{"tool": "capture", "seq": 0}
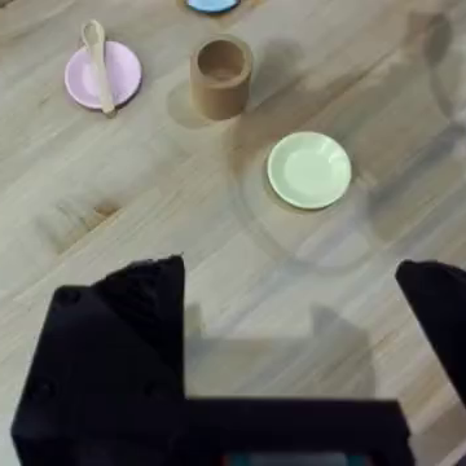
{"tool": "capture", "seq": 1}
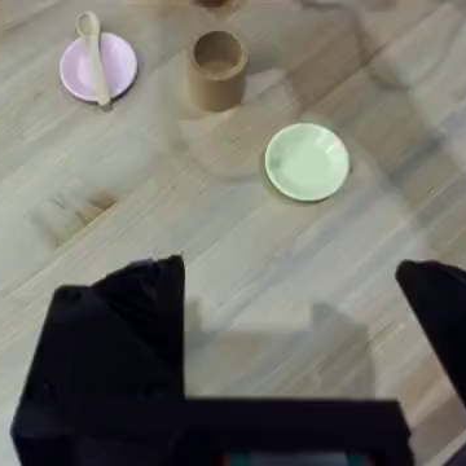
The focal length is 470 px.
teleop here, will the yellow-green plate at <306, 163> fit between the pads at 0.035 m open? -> no
